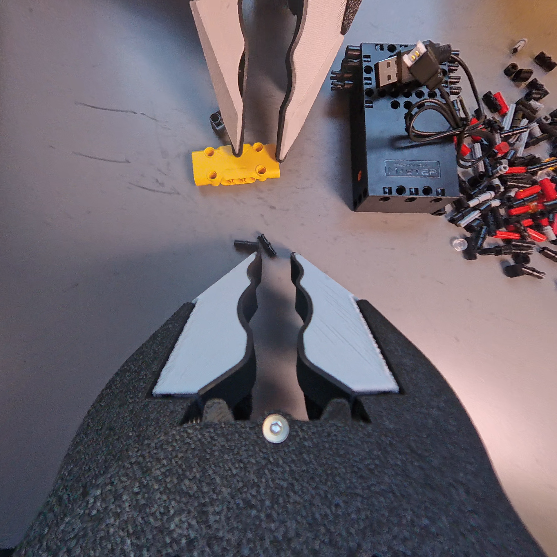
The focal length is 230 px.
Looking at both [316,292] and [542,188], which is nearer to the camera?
[316,292]

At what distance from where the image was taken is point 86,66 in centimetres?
16.6

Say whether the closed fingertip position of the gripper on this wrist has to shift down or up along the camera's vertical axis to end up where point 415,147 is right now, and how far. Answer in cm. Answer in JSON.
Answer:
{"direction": "up", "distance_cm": 6.6}

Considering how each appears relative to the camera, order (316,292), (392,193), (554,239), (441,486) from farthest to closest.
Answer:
(554,239) → (392,193) → (316,292) → (441,486)

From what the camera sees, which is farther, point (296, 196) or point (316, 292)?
point (296, 196)

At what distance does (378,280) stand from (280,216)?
0.259 ft

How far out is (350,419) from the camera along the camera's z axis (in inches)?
2.26

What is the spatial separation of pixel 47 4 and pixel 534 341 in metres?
0.417

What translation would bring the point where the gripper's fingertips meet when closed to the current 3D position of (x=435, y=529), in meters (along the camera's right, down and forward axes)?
(0.026, 0.056, -0.114)

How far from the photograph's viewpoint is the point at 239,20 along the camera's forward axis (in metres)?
0.108

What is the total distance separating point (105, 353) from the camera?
0.145m

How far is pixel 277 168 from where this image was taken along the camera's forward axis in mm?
156

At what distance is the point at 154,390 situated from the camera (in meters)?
0.063

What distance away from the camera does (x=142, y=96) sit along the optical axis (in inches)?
6.52

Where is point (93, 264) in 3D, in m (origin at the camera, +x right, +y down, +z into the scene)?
(-0.119, -0.009, 0.151)

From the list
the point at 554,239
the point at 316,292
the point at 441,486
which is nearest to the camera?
the point at 441,486

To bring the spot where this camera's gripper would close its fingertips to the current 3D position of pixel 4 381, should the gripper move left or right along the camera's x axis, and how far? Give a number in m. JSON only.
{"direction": "left", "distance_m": 0.164}

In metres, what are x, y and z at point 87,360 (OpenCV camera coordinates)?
(-0.117, 0.051, 0.144)

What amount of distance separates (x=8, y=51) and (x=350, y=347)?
29.4 centimetres

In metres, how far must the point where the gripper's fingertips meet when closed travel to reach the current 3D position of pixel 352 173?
0.080

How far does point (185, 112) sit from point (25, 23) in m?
0.132

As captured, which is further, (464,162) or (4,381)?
(464,162)

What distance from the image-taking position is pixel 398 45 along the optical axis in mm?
151

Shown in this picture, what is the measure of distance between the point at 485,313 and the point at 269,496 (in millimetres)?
182

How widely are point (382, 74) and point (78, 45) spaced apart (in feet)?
0.696

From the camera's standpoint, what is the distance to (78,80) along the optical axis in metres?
0.165

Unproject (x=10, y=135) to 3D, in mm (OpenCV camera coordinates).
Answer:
(-181, -97, 158)
